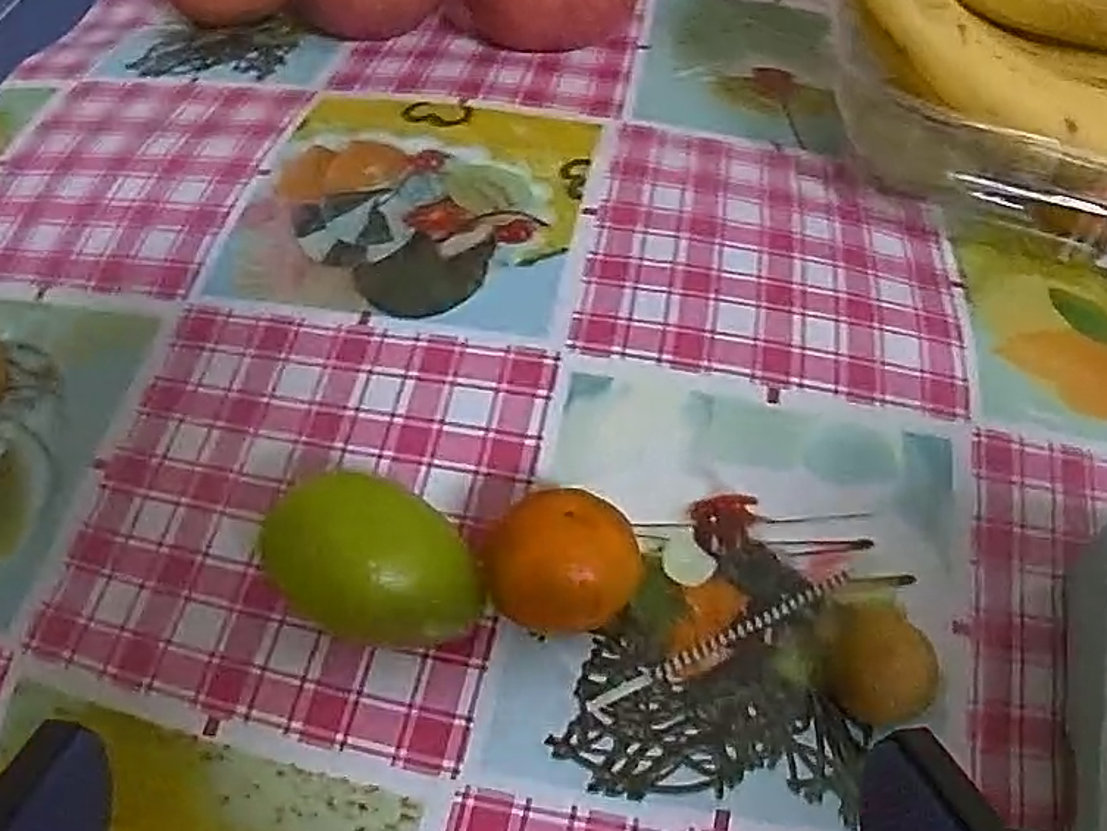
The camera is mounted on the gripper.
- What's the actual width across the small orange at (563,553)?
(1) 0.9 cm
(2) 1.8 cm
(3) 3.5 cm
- 3
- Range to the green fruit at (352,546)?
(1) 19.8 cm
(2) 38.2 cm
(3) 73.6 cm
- 1
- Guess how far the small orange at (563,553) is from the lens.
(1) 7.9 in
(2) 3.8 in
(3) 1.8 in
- 1
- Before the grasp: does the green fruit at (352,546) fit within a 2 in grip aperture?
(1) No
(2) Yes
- 2
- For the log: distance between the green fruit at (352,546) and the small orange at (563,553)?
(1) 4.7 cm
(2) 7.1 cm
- 1
